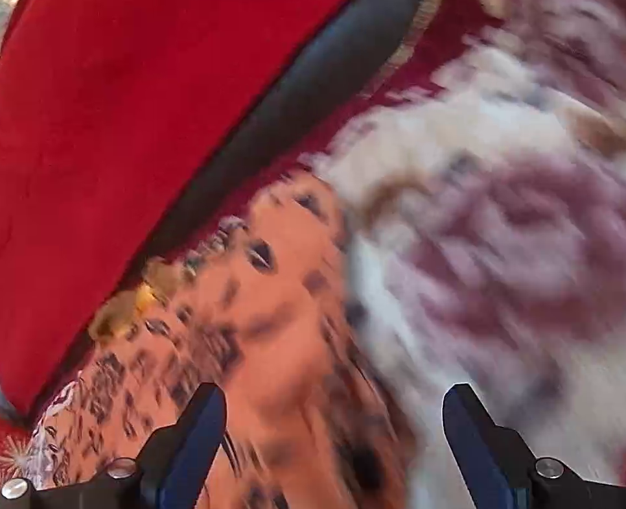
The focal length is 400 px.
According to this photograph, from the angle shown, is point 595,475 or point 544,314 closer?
point 595,475

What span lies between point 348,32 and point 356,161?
202 mm

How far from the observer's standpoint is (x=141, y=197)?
0.512 m

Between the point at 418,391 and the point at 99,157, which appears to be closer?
the point at 418,391

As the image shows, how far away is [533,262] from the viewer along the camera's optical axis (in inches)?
6.26

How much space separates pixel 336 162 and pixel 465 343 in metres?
0.197

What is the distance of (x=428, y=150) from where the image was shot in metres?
0.248

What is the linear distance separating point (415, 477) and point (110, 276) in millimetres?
572

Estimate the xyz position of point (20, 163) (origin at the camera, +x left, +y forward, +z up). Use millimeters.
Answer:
(497, 532, 160)

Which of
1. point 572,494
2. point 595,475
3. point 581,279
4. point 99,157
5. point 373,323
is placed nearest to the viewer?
point 572,494

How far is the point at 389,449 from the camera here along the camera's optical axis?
149mm

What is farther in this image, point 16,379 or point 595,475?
point 16,379

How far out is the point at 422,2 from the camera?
14.09 inches

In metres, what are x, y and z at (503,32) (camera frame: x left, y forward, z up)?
(-0.159, 0.274, 0.192)

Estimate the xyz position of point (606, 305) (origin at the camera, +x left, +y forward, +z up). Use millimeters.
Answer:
(-117, 127, -19)

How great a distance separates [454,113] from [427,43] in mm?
143

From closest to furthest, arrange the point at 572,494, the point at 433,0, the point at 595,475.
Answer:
the point at 572,494 < the point at 595,475 < the point at 433,0

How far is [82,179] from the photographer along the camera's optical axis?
0.512 meters

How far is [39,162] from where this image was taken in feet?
1.695

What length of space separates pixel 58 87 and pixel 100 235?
23.7 centimetres

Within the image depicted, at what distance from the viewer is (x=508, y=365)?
0.141 m

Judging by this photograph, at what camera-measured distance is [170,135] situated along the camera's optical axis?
47.0 centimetres

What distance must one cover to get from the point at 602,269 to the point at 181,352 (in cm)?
25.0
